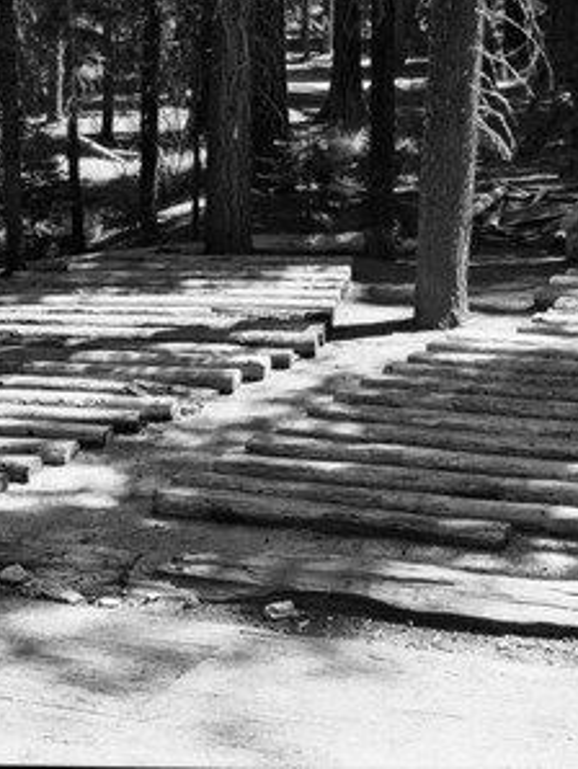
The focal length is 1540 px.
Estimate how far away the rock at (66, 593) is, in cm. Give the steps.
Edges: (43, 591), (84, 599)
Real size ≈ 21.7 cm
Apparent size = √((84 - 43)² + (599 - 591)²) = 42 px
Depth = focal length · real size / apparent size = 1540 · 21.7 / 42 = 795.7 cm
